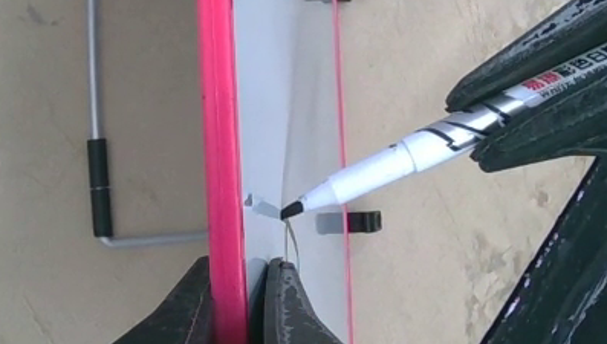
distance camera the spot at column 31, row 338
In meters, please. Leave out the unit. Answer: 0.336
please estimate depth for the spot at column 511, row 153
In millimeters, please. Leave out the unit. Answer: 159
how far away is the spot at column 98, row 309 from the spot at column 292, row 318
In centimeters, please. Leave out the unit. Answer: 27.6
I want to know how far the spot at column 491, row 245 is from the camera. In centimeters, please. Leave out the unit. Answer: 49.6
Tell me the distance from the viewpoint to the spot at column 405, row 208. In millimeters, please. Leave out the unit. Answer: 458
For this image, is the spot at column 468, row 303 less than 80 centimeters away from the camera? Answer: Yes.
